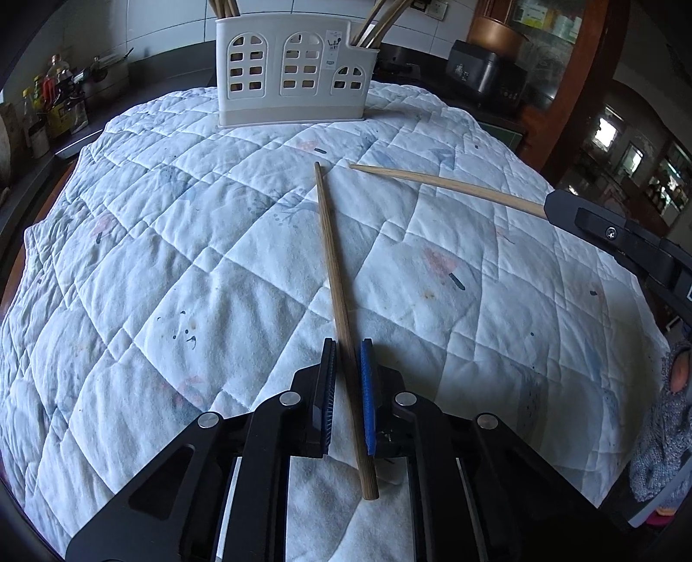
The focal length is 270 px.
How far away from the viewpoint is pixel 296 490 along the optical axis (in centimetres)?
8.4

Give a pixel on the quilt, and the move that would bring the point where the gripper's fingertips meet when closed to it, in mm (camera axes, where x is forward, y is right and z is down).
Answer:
(173,260), offset (11, -110, -47)

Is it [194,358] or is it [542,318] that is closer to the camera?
[194,358]

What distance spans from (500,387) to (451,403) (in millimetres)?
34

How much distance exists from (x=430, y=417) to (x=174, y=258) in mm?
163

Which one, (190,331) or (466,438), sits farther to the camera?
(190,331)

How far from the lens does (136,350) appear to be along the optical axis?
105mm

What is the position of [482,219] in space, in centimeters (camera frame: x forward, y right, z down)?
(21.8, 12.2, -5.5)

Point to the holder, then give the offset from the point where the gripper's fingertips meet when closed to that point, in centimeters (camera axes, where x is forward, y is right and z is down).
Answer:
(293,77), offset (10.4, -6.3, -26.5)

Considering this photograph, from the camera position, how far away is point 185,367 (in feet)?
0.35

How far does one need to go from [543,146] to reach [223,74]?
1106 millimetres

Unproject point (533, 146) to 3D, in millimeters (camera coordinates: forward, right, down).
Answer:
(789, 750, -541)

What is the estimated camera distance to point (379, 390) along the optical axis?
0.09 meters

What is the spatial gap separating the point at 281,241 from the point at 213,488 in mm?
141

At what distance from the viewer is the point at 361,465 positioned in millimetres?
93

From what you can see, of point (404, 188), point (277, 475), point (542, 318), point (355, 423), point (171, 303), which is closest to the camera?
point (277, 475)

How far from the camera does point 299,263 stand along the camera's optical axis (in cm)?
15.5

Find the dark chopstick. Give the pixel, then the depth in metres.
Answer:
[335, 276], 0.148 metres

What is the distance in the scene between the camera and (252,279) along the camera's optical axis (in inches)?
5.62

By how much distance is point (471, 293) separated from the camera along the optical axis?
163 mm
